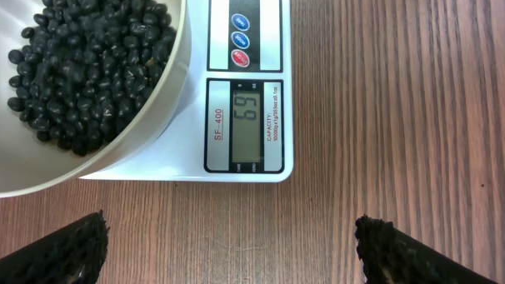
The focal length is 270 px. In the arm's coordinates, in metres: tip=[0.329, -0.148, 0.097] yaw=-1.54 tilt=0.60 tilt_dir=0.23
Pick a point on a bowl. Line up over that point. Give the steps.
Bowl: at (20, 166)
Where the gripper would land: (257, 199)
Gap right in the picture ≈ -0.133 m
Gap up in the picture ≈ 0.022 m
Picture right, in the arm's axes = (cos(yaw), sin(yaw)) = (cos(-1.54), sin(-1.54)) = (0.031, -1.000)
Picture up, in the arm's axes = (-sin(yaw), cos(yaw)) = (1.000, 0.031)
Move = gap right × picture right + gap up × picture up = -0.133 × (0.031, -1.000) + 0.022 × (1.000, 0.031) = (0.018, 0.134) m
Target = tip + move = (0.329, -0.148) + (0.018, 0.134) = (0.347, -0.014) m
Distance to move = √(0.018² + 0.134²) = 0.135 m
Lined up before the move (within 0.02 m)? 0.135 ≥ 0.02, so no
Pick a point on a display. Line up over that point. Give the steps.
Display: at (247, 99)
Where the gripper would land: (257, 199)
Gap right in the picture ≈ -0.006 m
Gap up in the picture ≈ 0.072 m
Picture right, in the arm's axes = (cos(yaw), sin(yaw)) = (cos(-1.54), sin(-1.54)) = (0.031, -1.000)
Picture up, in the arm's axes = (-sin(yaw), cos(yaw)) = (1.000, 0.031)
Move = gap right × picture right + gap up × picture up = -0.006 × (0.031, -1.000) + 0.072 × (1.000, 0.031) = (0.072, 0.008) m
Target = tip + move = (0.329, -0.148) + (0.072, 0.008) = (0.401, -0.140) m
Distance to move = √(0.072² + 0.008²) = 0.072 m
Lined up before the move (within 0.02 m)? 0.072 ≥ 0.02, so no
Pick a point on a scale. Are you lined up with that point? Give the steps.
Scale: at (224, 142)
Where the gripper would land: (257, 199)
Gap right in the picture ≈ -0.022 m
Gap up in the picture ≈ 0.041 m
Picture right, in the arm's axes = (cos(yaw), sin(yaw)) = (cos(-1.54), sin(-1.54)) = (0.031, -1.000)
Picture up, in the arm's axes = (-sin(yaw), cos(yaw)) = (1.000, 0.031)
Move = gap right × picture right + gap up × picture up = -0.022 × (0.031, -1.000) + 0.041 × (1.000, 0.031) = (0.040, 0.023) m
Target = tip + move = (0.329, -0.148) + (0.040, 0.023) = (0.369, -0.125) m
Distance to move = √(0.040² + 0.023²) = 0.046 m
Lined up (within 0.02 m)? 0.046 ≥ 0.02, so no
